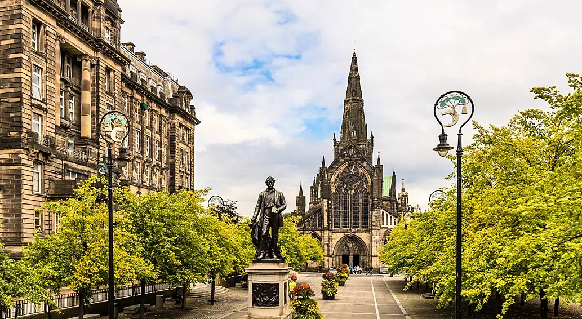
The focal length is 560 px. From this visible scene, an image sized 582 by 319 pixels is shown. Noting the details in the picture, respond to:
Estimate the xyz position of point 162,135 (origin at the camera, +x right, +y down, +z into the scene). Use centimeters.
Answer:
(-1585, -295, 6877)

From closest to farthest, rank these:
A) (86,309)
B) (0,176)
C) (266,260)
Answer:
(266,260), (86,309), (0,176)

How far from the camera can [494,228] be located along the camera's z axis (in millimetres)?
20270

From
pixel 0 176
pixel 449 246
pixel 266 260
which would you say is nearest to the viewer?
pixel 266 260

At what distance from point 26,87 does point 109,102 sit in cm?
1276

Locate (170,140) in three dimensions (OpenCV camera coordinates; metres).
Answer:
(-15.59, -2.44, 72.09)

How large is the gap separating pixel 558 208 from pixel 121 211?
74.9 feet

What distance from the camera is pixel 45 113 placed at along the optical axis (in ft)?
130

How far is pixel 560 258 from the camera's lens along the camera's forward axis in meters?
14.2

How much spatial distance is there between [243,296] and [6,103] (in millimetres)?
22747

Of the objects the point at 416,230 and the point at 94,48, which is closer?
the point at 416,230

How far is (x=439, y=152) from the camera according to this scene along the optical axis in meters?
15.1

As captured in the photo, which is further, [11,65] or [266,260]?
[11,65]

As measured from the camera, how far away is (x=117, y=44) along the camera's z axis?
2059 inches

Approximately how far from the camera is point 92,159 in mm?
46431

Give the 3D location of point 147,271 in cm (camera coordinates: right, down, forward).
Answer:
(-634, 496, 2460)

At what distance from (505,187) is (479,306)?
4.71 metres

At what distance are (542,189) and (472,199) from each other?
6028 mm

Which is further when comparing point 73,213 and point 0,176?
point 0,176

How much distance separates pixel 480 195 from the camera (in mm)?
22489

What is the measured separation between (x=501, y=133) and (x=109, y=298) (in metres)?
16.6

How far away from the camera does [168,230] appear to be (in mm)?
29557

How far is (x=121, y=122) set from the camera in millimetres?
20931
